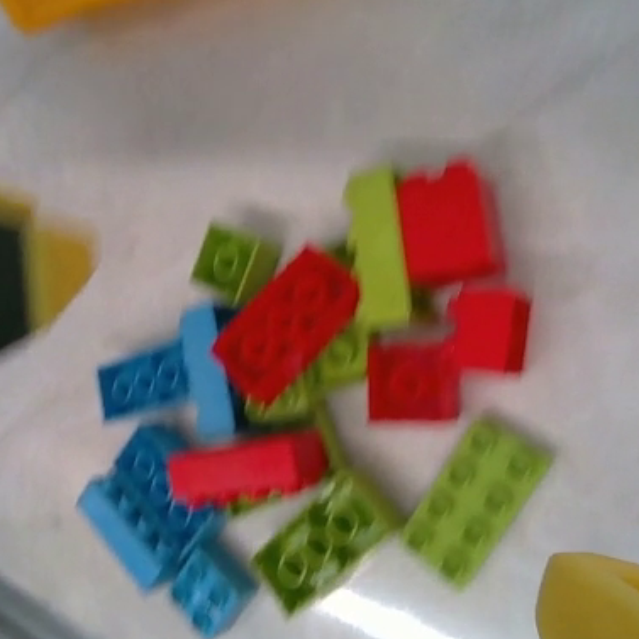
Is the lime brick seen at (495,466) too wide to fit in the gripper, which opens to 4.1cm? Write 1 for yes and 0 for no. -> 0
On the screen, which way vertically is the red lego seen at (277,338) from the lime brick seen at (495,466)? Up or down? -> Up
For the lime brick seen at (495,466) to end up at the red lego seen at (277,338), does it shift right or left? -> Left
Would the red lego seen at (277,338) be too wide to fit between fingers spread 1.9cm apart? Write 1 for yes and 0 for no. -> 1
